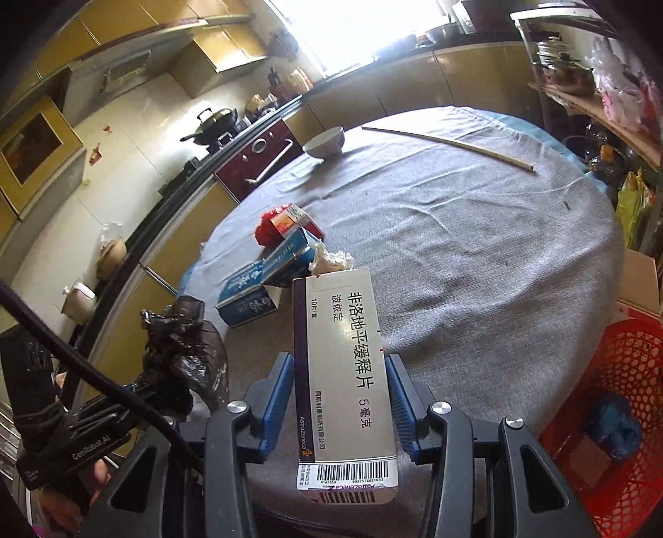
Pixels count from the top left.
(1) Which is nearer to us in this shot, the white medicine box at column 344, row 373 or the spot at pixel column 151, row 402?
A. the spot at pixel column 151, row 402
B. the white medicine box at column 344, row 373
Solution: B.
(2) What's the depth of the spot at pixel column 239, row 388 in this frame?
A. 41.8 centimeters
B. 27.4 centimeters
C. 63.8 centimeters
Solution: B.
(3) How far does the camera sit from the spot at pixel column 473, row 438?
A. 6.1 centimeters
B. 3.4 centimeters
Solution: A.
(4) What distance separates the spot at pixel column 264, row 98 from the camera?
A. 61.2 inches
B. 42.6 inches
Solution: A.
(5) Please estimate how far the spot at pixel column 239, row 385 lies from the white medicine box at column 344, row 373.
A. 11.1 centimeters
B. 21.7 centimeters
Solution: B.
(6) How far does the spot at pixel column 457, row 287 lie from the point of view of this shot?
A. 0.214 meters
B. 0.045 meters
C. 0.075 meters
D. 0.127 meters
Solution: A.
